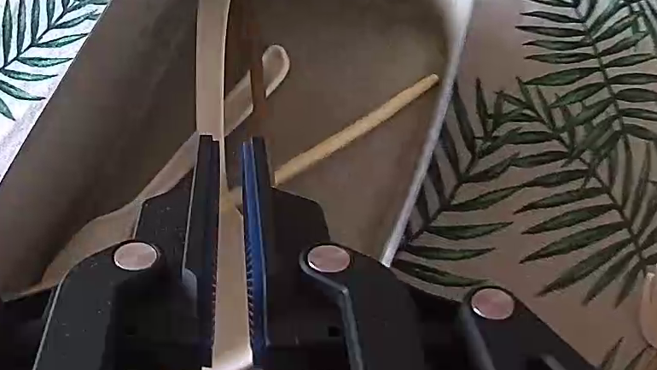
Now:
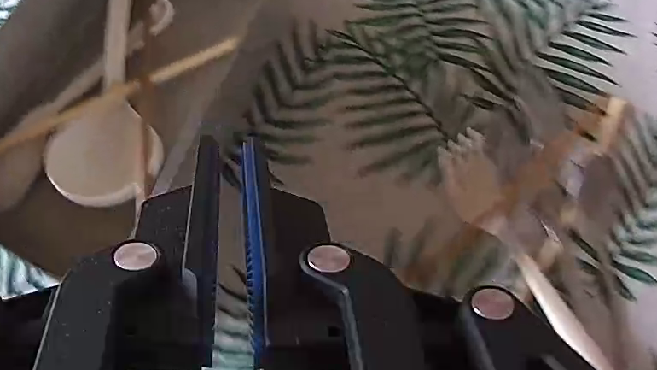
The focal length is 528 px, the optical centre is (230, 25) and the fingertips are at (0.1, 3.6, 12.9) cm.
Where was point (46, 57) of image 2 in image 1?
[113, 131]
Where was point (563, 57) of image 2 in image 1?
out of view
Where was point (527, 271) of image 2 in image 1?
out of view
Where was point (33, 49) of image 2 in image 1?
[101, 113]
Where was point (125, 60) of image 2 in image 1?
[225, 135]
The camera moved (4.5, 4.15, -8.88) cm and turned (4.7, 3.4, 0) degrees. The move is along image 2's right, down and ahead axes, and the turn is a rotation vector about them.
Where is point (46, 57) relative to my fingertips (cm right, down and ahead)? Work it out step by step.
Match in image 1: (113, 131)
Lens distortion: small
Without the rotation = (113, 131) rotated by (-4.7, -3.4, 0) degrees = (77, 179)
Shift in y = 179 - 57 = 122 px
Pixels from centre = 179 - 25 = 154 px
Depth = (focal length * move down - pixels from centre * move ahead) / shift = (528 * 4.15 - 154 * (-8.88)) / 122 = (2191.2 - (-1367.52)) / 122 = 3558.72 / 122 = 29.2 cm
Right of the camera ≈ -10.6 cm
Down from the camera ≈ 1.9 cm
Offset = (right, down, depth) - fingertips = (-10.6, 1.9, 29.2) - (0.1, 3.6, 12.9) = (-10.7, -1.7, 16.3) cm
Between the fingers? no
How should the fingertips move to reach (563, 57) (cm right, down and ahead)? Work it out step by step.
Match in image 1: out of view, so can't triangulate
Depth ≈ 25.4 cm
Right of the camera ≈ 18.8 cm
Down from the camera ≈ 1.8 cm
Offset = (right, down, depth) - fingertips = (18.8, 1.8, 25.4) - (0.1, 3.6, 12.9) = (18.7, -1.8, 12.5) cm
Between the fingers? no
